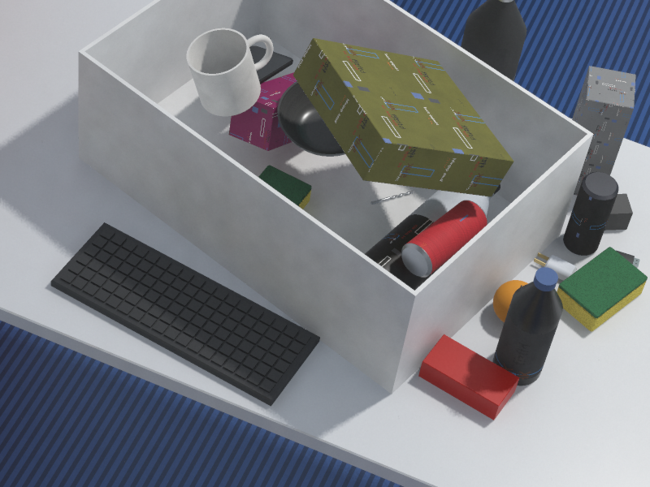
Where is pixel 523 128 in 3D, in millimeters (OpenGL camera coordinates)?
(284, 164, -2497)

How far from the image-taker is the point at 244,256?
7.945ft

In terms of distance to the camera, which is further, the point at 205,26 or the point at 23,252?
the point at 205,26

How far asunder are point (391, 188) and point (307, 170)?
12.8 cm

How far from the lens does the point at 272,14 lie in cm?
273.8

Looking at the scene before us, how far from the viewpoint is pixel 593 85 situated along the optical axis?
2502 mm

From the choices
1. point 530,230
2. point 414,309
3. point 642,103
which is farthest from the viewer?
point 642,103

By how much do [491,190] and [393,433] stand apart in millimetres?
358

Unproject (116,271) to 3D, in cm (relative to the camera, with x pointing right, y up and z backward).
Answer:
(-29.0, -3.9, -243.1)

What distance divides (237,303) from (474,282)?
329 millimetres

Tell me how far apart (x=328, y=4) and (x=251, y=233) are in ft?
1.455

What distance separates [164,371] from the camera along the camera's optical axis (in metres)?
2.354

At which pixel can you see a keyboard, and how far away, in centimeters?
(187, 313), 239.8 centimeters

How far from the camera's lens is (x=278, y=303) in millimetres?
2433

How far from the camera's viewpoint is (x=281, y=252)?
2.352 m

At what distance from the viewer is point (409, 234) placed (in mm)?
2430

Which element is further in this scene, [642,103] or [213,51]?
[642,103]

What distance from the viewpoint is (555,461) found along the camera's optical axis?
2.330m
